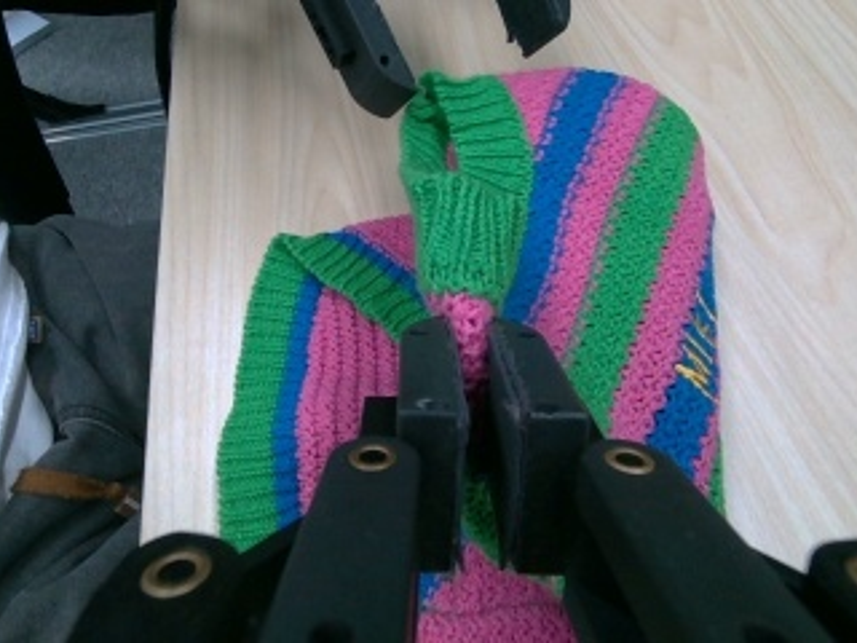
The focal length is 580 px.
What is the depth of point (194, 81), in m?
0.280
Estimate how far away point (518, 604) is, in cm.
13.5
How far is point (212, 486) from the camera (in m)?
0.180
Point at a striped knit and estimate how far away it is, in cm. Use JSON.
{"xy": [553, 234], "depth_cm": 16.4}
